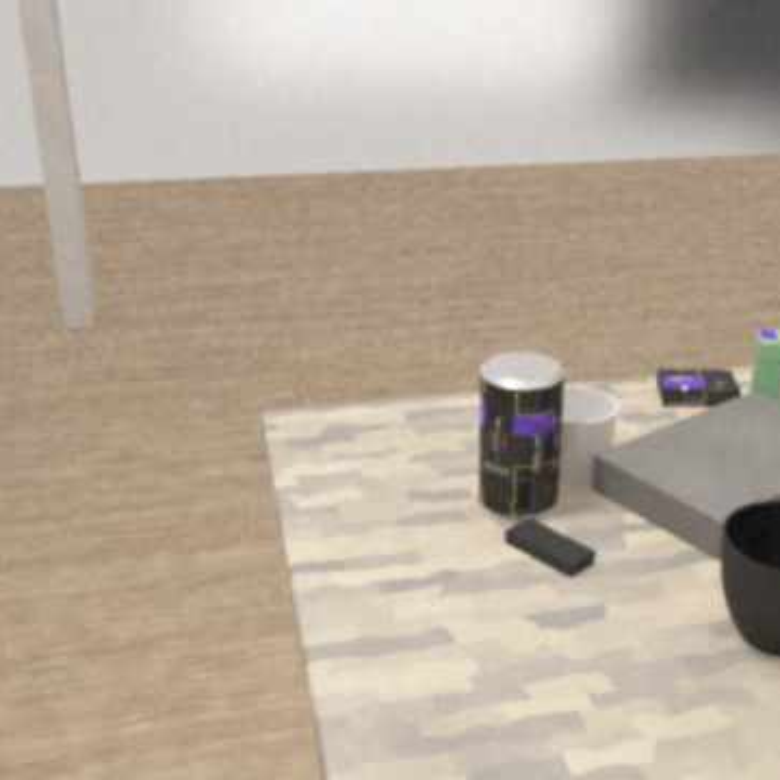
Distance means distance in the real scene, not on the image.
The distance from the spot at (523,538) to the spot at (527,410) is 97 millimetres.
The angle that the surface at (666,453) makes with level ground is 0°.
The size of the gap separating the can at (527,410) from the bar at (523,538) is 12 millimetres.
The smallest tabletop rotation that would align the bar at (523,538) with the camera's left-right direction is 49°.
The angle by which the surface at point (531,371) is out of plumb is 89°.
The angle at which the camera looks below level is 25°.
